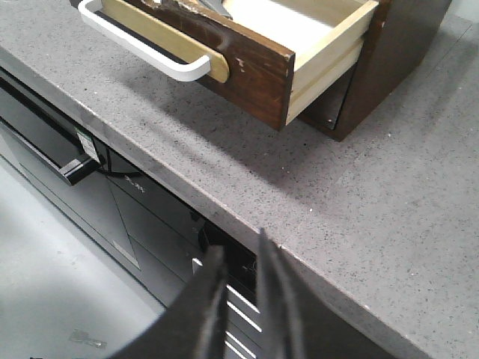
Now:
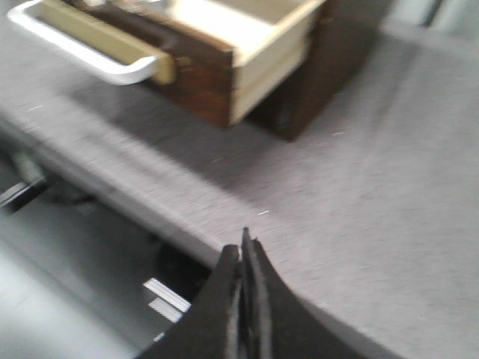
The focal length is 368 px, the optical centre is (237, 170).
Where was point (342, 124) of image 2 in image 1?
[396, 123]
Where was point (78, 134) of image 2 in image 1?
[134, 121]
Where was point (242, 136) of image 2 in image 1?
[292, 131]
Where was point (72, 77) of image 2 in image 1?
[129, 64]
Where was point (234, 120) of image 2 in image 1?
[287, 121]
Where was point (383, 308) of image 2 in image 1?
[428, 318]
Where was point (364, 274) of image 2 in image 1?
[411, 282]
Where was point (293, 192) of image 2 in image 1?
[341, 192]
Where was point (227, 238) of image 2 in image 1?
[274, 232]
